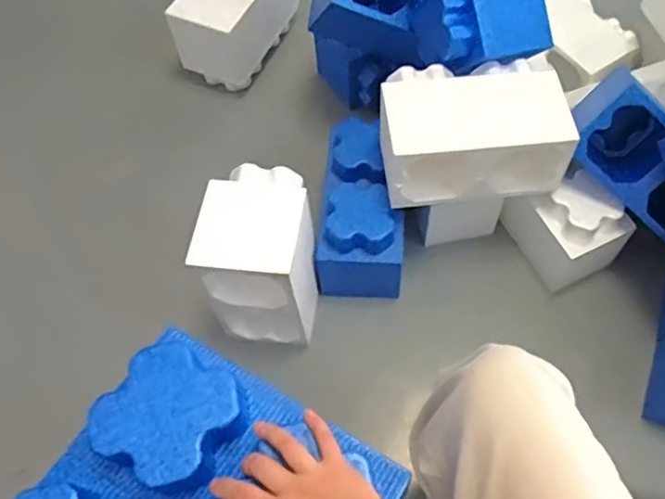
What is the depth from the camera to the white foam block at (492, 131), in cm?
103.7
